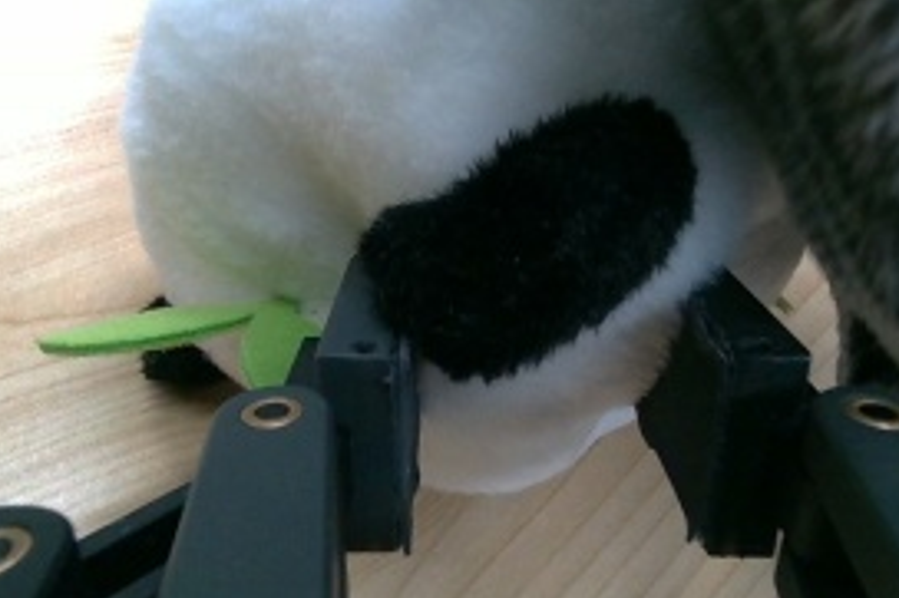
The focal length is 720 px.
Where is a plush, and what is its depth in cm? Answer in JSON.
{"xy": [434, 97], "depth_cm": 9.7}
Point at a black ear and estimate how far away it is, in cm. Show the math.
Pixel: (507, 262)
Endpoints: (491, 157), (589, 325)
Span in pixels = √((589 - 491)² + (325 - 157)²) = 194 px
Actual span ≈ 2.7 cm
Depth = focal length · actual span / span in pixels = 720 · 2.7 / 194 = 10.0 cm
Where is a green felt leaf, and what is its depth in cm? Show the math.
Pixel: (279, 328)
Endpoints: (248, 376), (296, 309)
Span in pixels = √((296 - 248)² + (376 - 309)²) = 82 px
Actual span ≈ 1.4 cm
Depth = focal length · actual span / span in pixels = 720 · 1.4 / 82 = 12.3 cm
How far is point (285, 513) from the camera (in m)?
0.059
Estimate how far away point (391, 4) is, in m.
0.094
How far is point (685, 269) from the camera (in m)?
0.093
